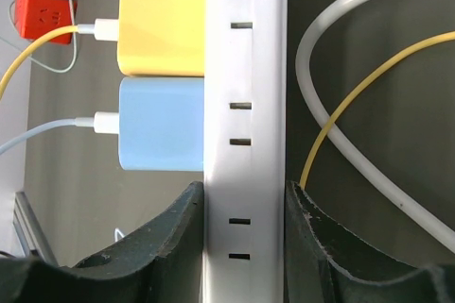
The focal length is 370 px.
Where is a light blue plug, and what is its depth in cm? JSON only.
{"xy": [162, 109], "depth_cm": 16.2}
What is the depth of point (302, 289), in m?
0.09
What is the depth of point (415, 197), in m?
0.15
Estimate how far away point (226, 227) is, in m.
0.13
